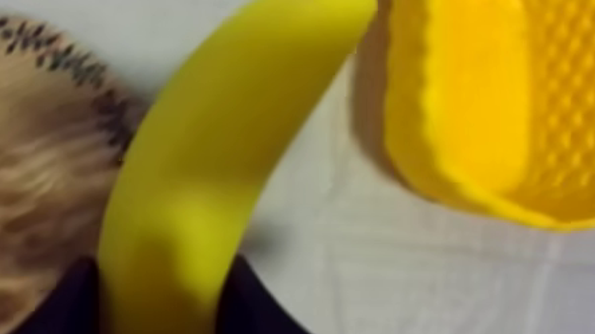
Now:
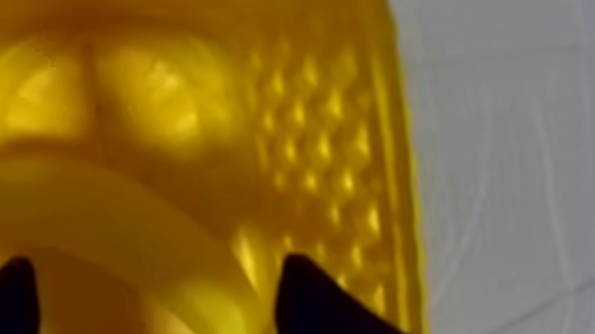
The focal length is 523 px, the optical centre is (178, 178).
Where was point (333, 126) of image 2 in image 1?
out of view
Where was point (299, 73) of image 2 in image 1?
[580, 25]
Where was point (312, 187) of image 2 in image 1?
[578, 87]
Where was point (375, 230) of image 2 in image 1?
out of view
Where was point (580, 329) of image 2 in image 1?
out of view
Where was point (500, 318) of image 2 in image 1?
out of view
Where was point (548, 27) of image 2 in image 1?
out of view
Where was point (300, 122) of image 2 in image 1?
[576, 51]
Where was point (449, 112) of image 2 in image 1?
out of view
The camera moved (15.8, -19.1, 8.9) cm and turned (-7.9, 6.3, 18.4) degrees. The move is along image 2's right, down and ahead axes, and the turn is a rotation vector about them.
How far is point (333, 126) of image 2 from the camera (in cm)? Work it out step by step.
Same point in image 1: out of view, so can't triangulate
Depth by eye ≈ 18.9 cm
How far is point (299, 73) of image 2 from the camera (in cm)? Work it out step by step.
Same point in image 1: (580, 25)
Lens distortion: too large to triangulate
Depth by eye ≈ 20.0 cm
